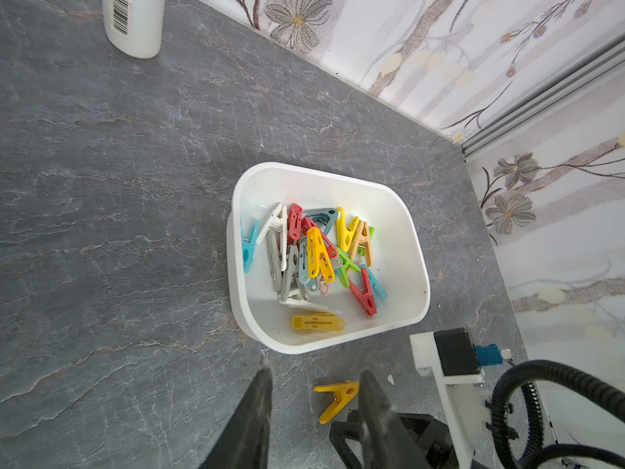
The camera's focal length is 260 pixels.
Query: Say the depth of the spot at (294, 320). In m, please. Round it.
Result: The depth is 0.28 metres.
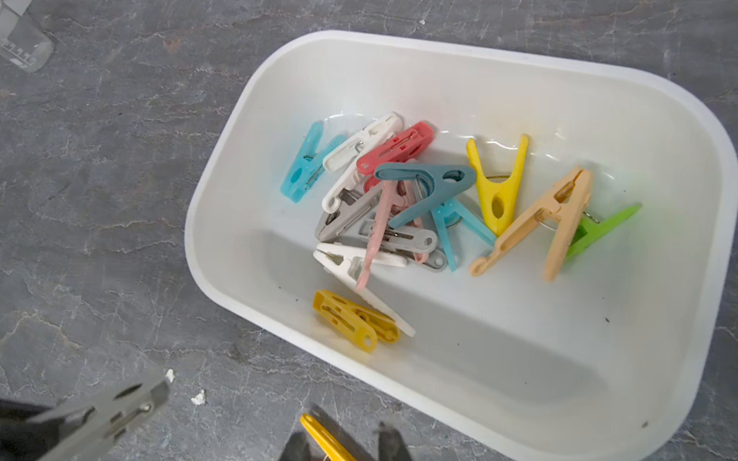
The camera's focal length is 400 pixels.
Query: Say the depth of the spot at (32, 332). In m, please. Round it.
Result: The depth is 0.32 metres.
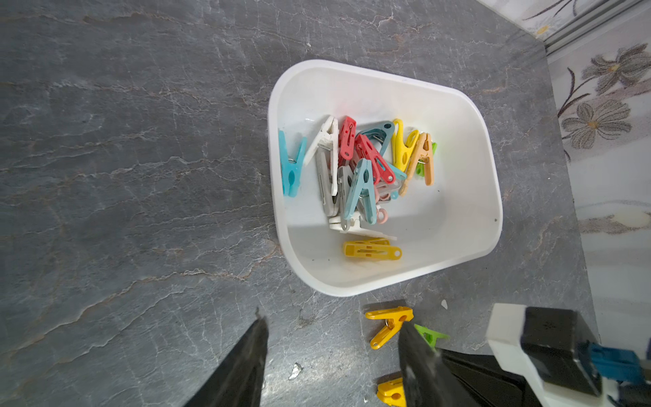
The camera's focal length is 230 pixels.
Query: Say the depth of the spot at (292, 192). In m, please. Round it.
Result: The depth is 0.20 metres.
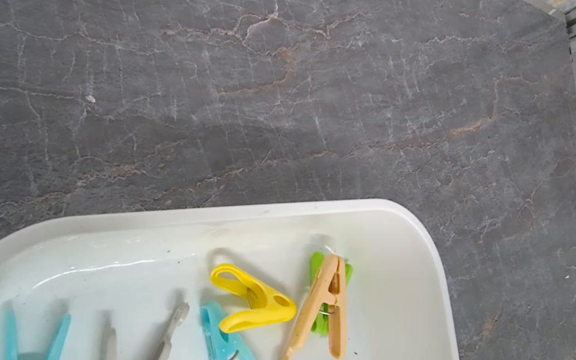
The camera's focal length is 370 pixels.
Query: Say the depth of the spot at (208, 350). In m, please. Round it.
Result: The depth is 0.20 metres.
